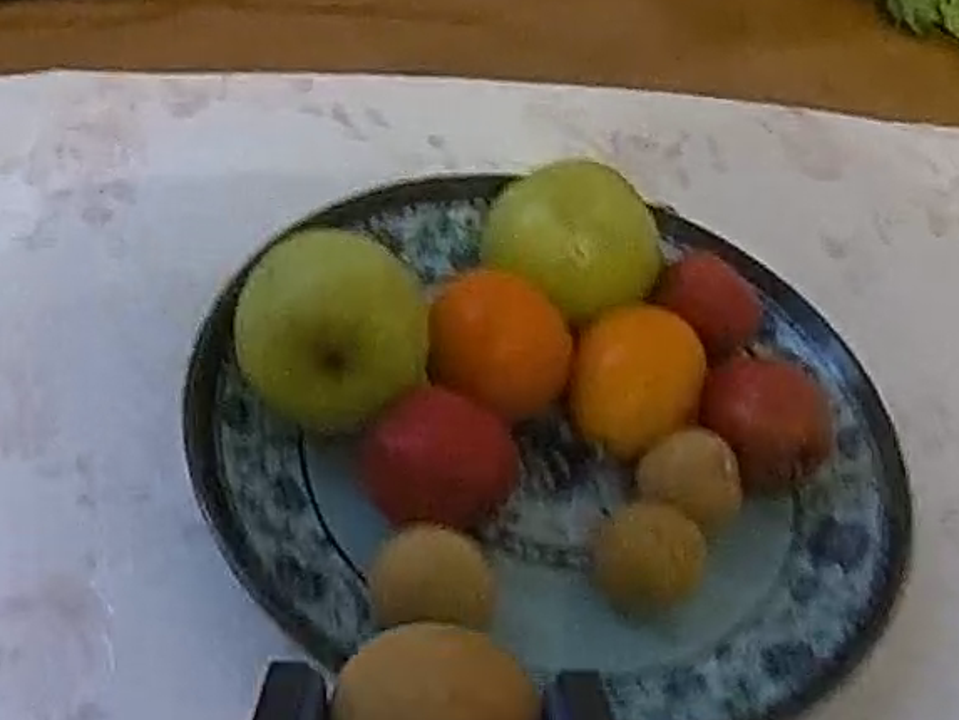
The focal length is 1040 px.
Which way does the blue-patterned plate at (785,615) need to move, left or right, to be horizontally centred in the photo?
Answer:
Left.
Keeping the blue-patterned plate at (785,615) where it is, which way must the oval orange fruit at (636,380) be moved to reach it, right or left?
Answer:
Right.
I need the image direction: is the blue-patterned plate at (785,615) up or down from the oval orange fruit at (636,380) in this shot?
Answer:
Down.
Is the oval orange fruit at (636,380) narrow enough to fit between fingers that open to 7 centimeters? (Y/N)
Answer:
Y.
